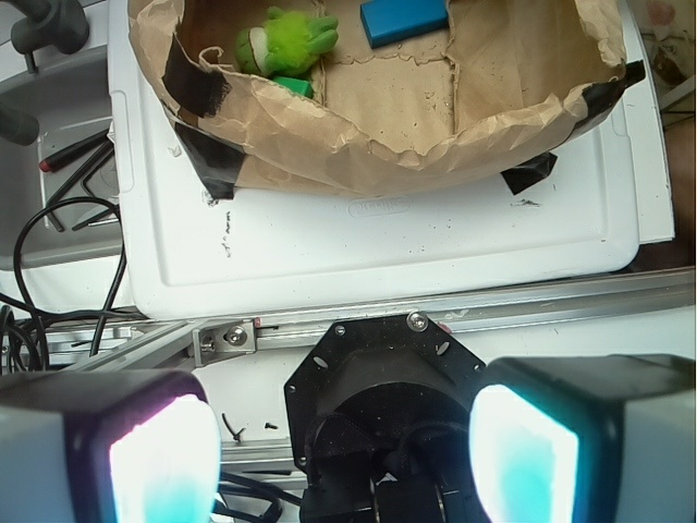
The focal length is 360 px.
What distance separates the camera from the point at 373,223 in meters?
0.290

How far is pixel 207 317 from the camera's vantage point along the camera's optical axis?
30.0 centimetres

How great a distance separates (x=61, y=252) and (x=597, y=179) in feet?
1.531

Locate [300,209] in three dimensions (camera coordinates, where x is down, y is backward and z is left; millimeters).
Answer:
(-46, -295, 26)

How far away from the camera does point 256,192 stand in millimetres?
297

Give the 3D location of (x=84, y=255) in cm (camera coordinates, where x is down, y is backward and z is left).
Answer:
(-1.0, -31.1, 22.2)

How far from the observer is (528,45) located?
0.280 meters

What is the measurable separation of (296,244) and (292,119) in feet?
0.483

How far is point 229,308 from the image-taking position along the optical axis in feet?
0.975

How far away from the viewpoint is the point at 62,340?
0.307 metres

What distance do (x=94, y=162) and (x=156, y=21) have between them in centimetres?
20.0

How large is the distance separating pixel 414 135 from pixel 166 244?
0.744ft

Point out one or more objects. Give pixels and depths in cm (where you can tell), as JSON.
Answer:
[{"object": "white tray", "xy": [381, 244], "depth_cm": 28.9}, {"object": "metal rail", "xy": [436, 317]}]

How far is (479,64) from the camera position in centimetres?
28.5

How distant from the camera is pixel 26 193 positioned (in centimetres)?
31.9
